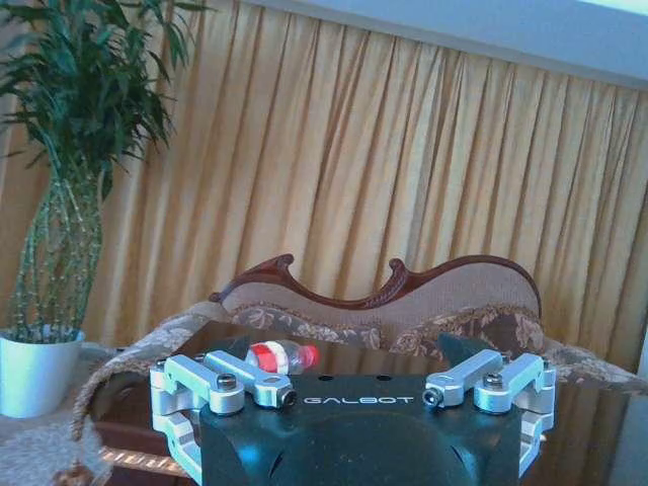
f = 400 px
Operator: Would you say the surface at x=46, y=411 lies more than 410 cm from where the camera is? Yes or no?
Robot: no
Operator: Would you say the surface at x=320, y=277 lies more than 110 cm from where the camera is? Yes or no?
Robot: yes
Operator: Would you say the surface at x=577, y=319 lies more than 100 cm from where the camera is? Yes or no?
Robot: yes
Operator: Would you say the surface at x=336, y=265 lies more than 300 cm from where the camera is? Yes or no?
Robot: no
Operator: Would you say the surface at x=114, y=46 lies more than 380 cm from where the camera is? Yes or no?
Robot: no
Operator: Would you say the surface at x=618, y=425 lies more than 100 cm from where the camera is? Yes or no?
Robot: no
